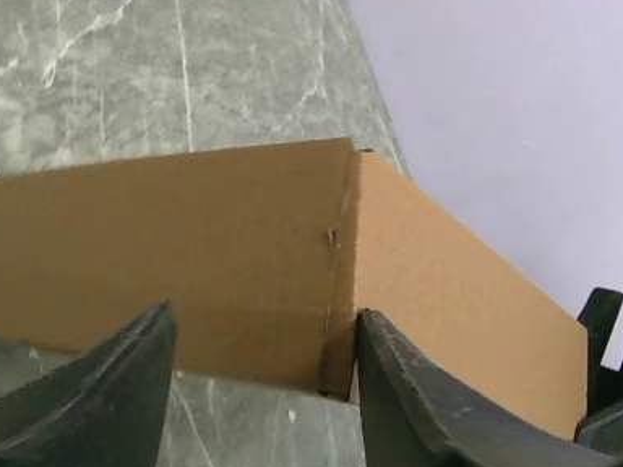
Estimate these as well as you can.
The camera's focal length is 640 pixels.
Q1. How far is the point at (455, 73) beyond the point at (581, 357) as seen from the camera in centimeters?
A1. 43.3 cm

Q2. Find the distance between the point at (42, 179) and the point at (495, 347). Report lengths in centimeters.
A2. 18.1 cm

Q3. Range to the point at (41, 101) in centimeters?
A3. 32.5 cm

Q4. I'd like the distance from the camera to the point at (138, 198). Report lengths in centimeters.
A4. 20.1 cm

